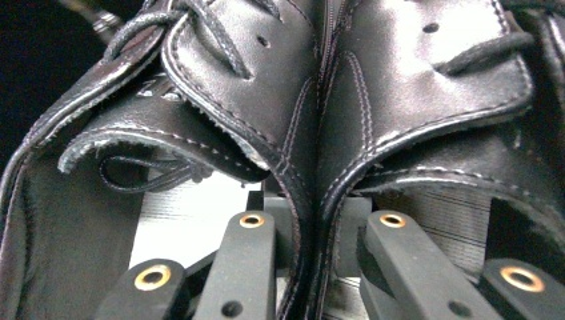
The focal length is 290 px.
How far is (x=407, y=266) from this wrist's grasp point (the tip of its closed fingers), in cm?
5.8

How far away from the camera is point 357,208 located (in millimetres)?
80

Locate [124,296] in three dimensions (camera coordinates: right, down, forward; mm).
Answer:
(-29, 26, 54)

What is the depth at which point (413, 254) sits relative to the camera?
63 mm

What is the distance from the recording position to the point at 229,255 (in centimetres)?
6.2

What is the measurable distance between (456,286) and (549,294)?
0.056ft

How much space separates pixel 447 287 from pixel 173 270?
5.4 cm

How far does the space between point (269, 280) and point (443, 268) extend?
0.04m

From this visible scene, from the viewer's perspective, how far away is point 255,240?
6.7cm

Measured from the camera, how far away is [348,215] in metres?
0.08

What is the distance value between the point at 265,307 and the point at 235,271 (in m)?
0.01

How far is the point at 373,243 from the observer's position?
72 mm

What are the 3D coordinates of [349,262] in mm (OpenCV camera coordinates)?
(20, 29, 83)

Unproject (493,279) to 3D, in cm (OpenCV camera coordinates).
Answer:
(4.2, 2.4, 5.7)

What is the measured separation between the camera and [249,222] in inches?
3.04

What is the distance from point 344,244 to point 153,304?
0.168ft

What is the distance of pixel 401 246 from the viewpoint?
65 mm

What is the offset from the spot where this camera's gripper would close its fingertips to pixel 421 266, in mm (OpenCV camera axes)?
(20, 13, -54)

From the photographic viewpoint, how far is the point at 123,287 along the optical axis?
0.183 ft
